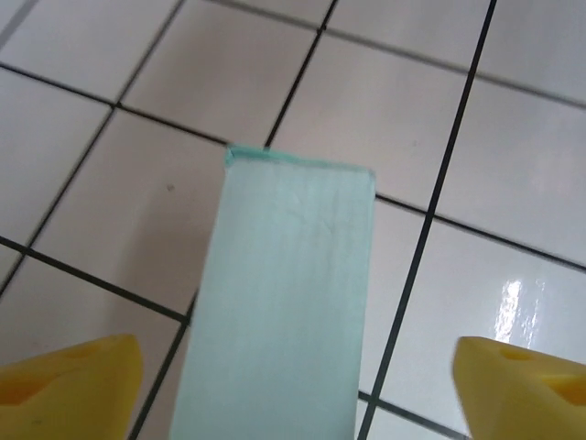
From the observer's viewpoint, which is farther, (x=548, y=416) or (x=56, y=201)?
(x=56, y=201)

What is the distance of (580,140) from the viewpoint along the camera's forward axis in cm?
20.8

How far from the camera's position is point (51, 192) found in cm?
20.9

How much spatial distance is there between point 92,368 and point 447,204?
7.19 inches

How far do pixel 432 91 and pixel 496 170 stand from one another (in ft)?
0.202

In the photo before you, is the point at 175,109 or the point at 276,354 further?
the point at 175,109

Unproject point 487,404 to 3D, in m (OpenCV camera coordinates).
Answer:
(0.043, 0.040, 0.079)

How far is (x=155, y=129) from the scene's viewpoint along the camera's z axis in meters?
0.219

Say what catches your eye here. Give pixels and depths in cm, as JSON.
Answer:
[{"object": "tile", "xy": [517, 302], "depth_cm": 18.3}]

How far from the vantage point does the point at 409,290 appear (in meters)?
0.186

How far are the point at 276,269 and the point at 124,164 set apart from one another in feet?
0.533

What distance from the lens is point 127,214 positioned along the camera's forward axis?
0.204 m

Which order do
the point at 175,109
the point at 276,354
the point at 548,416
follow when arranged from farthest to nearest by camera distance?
the point at 175,109
the point at 276,354
the point at 548,416

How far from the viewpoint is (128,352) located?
0.087 metres

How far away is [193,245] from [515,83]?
217mm

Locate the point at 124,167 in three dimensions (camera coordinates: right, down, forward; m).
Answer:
(-0.099, -0.032, 0.212)

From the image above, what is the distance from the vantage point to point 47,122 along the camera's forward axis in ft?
0.733

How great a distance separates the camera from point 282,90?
225mm
